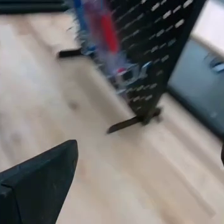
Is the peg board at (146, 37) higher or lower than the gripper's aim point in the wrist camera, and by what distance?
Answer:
In gripper coordinates, the vertical delta from the gripper's pointing axis to the peg board at (146, 37) is 2.2 inches up.
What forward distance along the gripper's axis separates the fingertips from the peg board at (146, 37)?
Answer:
Along the tool axis, the peg board at (146, 37) sits beyond the tool tip by 8.9 inches.
